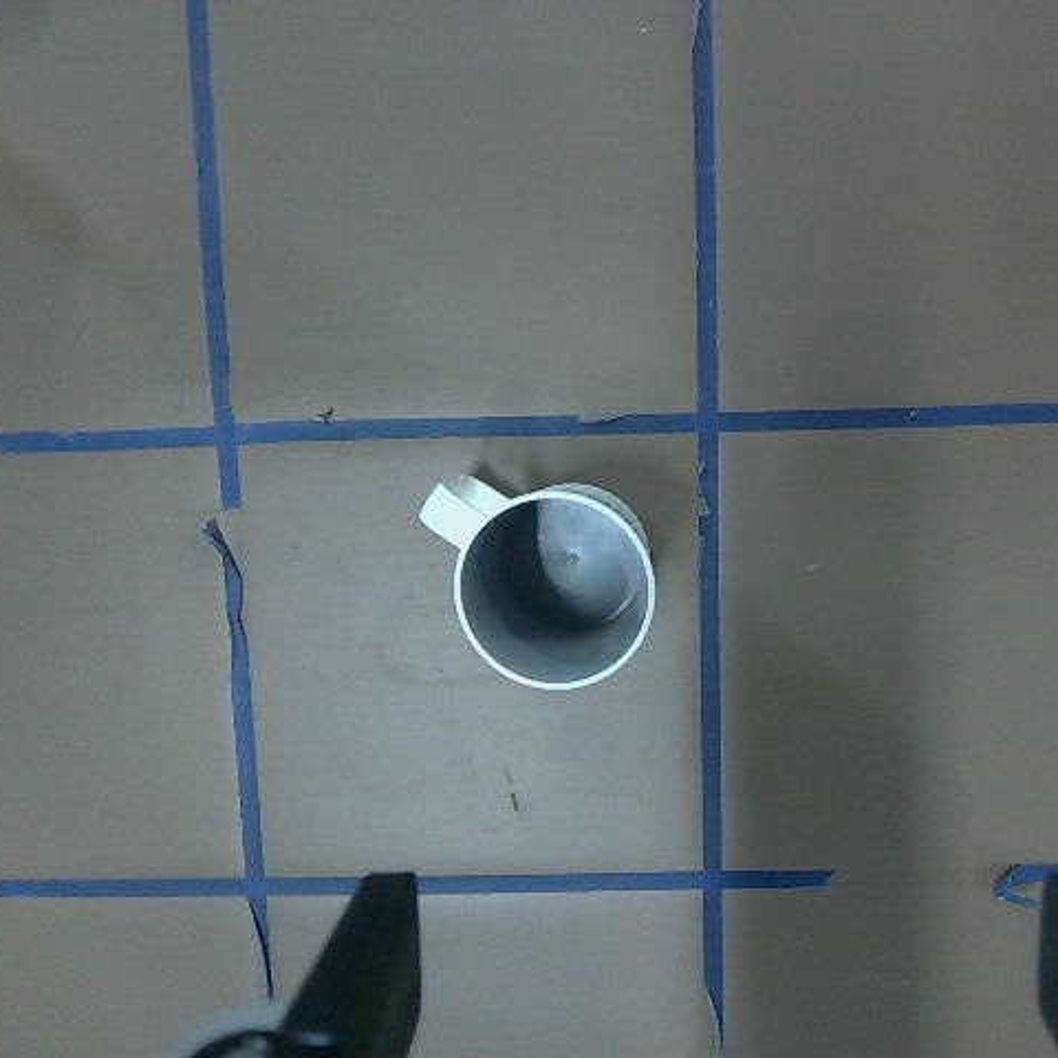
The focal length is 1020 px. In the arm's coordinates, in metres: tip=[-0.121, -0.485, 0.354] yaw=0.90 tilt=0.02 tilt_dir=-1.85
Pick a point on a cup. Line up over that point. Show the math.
Cup: at (556, 583)
Spot straight below the gripper: (679, 566)
Offset right in the image ≈ -0.063 m
Offset up in the image ≈ -0.008 m
Image right, in the arm's axes = (cos(yaw), sin(yaw)) = (cos(0.90), sin(0.90)) = (0.622, 0.783)
Image up, in the arm's axes = (-sin(yaw), cos(yaw)) = (-0.783, 0.622)
Move = offset right * image right + offset up * image up = -0.063 * (0.622, 0.783) + (-0.008) * (-0.783, 0.622) = (-0.033, -0.054) m
New position = tip + move = (-0.121, -0.485) + (-0.033, -0.054) = (-0.154, -0.539) m
Distance to move = sqrt((-0.033)^2 + (-0.054)^2) = 0.063 m
Lined up before moving (within 0.02 m)? 0.063 >= 0.02, so no
